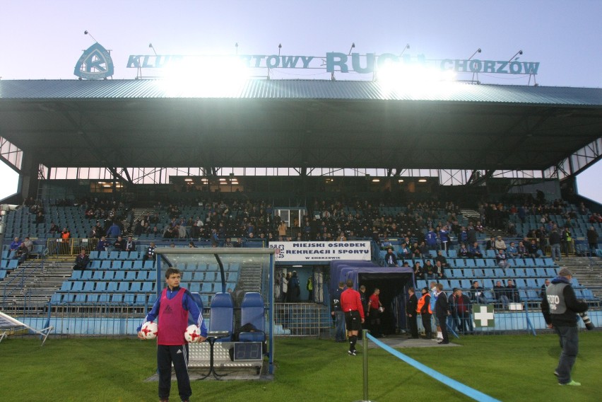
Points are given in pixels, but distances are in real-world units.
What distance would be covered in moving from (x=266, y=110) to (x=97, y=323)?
1607 centimetres

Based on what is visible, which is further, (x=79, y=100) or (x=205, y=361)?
(x=79, y=100)

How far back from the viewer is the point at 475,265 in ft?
71.2

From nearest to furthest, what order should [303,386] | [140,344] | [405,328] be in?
[303,386] < [140,344] < [405,328]

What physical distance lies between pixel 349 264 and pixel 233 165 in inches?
738

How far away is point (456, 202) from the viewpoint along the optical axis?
35.2 meters

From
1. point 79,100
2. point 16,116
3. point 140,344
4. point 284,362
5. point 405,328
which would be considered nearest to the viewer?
point 284,362

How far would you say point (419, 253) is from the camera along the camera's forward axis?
72.3 feet

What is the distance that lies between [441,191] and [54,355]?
30804mm

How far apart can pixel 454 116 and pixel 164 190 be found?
2253 cm

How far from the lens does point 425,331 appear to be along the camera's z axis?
14.6 meters

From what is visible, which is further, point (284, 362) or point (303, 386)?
point (284, 362)

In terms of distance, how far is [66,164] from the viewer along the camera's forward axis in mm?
34969

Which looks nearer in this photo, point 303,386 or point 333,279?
point 303,386

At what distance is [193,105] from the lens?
24.7 m

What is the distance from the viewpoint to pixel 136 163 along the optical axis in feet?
114

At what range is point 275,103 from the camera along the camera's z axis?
80.7ft

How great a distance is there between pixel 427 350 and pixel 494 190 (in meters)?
27.9

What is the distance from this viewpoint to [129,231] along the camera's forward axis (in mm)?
30000

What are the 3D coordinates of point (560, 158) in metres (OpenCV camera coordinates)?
(21.41, -3.47, 35.66)

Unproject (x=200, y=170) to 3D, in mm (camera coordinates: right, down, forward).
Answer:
(-8206, -2447, 35250)

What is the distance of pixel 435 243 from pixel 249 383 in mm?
17903

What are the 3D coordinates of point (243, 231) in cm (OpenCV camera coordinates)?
(-343, 183, 2573)
